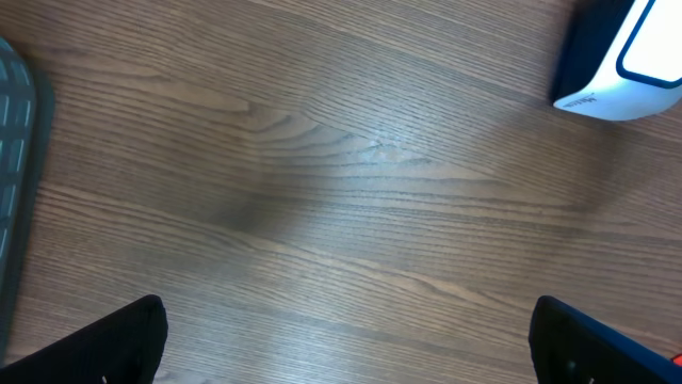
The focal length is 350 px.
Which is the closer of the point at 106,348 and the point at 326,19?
the point at 106,348

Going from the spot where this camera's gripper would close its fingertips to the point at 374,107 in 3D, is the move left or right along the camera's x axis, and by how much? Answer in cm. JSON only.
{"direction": "right", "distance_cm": 3.2}

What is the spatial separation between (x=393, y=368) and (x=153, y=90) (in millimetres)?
376

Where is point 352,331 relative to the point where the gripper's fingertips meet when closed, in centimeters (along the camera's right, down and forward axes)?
(1.1, 11.5, 27.6)

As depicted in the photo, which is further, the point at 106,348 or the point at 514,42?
the point at 514,42

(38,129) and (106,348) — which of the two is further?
(38,129)

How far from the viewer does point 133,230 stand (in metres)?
0.327

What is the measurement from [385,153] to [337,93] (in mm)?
76

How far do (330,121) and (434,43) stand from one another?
130mm

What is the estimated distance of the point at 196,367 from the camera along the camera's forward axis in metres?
0.353

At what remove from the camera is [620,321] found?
0.420 m

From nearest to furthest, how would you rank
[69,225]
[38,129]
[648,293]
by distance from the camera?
[38,129] → [69,225] → [648,293]

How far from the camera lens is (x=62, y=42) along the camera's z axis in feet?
0.979

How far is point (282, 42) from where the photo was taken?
0.324 m

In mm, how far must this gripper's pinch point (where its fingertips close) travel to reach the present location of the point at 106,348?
54

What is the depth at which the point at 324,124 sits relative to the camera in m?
0.339

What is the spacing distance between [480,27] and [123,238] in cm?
40.7

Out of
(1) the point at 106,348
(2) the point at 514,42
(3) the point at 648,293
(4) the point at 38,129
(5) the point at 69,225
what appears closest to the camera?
(1) the point at 106,348

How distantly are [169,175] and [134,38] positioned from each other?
12.5 cm

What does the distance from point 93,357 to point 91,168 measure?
12.36 inches

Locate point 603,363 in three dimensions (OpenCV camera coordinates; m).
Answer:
(0.049, 0.032, 0.064)

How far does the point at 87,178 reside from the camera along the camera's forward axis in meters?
0.315

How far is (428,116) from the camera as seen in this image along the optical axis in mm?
352

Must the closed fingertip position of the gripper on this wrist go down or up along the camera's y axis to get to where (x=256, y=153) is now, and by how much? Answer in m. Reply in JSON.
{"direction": "up", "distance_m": 0.072}

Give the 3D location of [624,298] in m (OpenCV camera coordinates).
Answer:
(0.343, 0.128, 0.416)

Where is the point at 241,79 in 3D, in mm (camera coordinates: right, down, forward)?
(-95, -106, 323)

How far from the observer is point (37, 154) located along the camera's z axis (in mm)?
301
